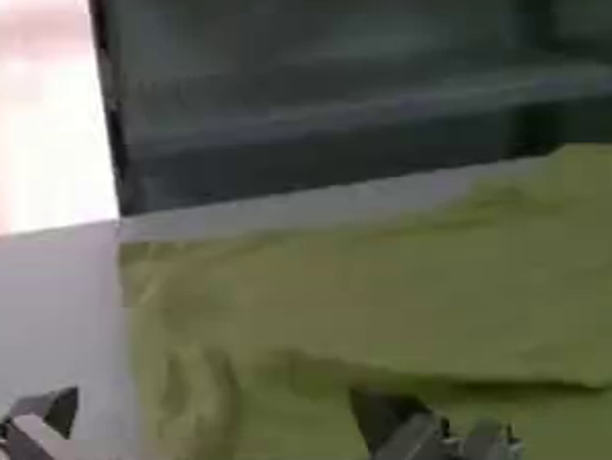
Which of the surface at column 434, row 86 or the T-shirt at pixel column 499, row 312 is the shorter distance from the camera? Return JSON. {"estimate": "T-shirt at pixel column 499, row 312"}
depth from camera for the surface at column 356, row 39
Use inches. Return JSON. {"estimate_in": 58.9}
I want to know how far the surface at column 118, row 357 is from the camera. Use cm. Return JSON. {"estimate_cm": 35.0}
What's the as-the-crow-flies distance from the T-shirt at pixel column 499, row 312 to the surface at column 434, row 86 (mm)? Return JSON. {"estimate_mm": 923}
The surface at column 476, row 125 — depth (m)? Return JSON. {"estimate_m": 1.620}
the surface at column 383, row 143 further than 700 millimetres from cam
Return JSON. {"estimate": true}
